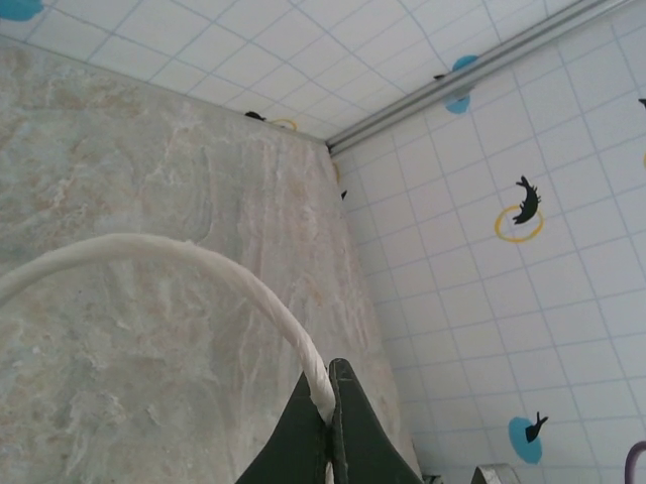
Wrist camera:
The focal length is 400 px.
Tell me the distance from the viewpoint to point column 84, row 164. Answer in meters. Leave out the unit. 0.403
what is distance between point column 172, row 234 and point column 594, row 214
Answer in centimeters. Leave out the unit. 65.1
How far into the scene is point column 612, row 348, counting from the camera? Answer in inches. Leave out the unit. 25.1
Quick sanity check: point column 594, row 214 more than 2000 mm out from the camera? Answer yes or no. no
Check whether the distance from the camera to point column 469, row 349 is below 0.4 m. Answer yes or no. no
